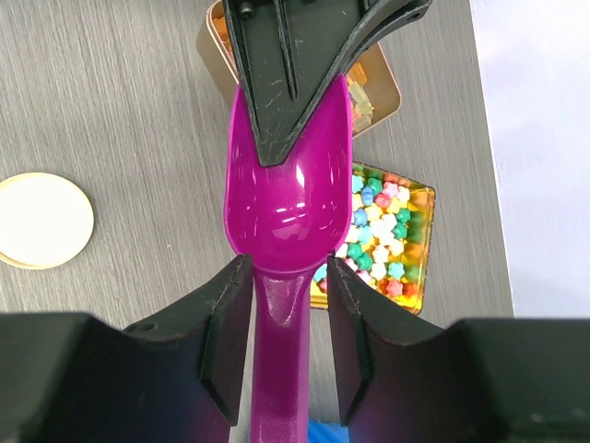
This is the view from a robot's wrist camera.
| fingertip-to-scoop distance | 3.4 cm |
